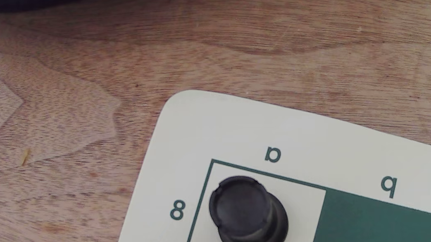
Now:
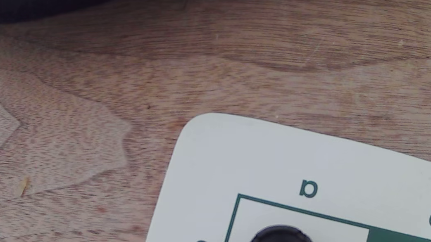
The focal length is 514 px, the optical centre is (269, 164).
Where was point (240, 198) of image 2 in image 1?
[213, 162]
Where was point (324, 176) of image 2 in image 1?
[286, 143]
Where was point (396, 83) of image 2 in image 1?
[353, 64]
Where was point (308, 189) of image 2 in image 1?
[273, 155]
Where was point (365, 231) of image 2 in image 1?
[323, 192]
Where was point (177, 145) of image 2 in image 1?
[159, 118]
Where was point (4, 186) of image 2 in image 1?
[7, 156]
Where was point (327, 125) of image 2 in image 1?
[291, 100]
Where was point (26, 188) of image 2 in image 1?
[27, 158]
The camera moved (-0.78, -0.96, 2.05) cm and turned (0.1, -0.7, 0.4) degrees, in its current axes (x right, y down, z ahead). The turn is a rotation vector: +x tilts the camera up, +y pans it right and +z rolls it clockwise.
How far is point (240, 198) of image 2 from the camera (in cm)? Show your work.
In image 1: (213, 162)
Lens distortion: small
Corrected for the turn = (213, 162) rotated by (-0.1, 0.7, -0.4) degrees = (219, 163)
Disparity in y = 163 − 198 = -35 px
Pixels from centre = 163 − 164 = -1 px
Depth = (focal length × move down − pixels from centre × move ahead) ÷ disparity = (514 × (-0.96) − (-1) × 2.05) ÷ (-35) = (-493.44 − (-2.05)) ÷ (-35) = -491.39 ÷ (-35) = 14.0 cm
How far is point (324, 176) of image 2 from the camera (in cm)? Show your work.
In image 1: (286, 143)
Lens distortion: small
Corrected for the turn = (286, 143) rotated by (-0.1, 0.7, -0.4) degrees = (292, 144)
Disparity in x = 292 − 324 = -32 px
Pixels from centre = 292 − 269 = 23 px
Depth = (focal length × move right − pixels from centre × move ahead) ÷ disparity = (514 × (-0.78) − 23 × 2.05) ÷ (-32) = (-400.92 − 47.15) ÷ (-32) = -448.07 ÷ (-32) = 14.0 cm
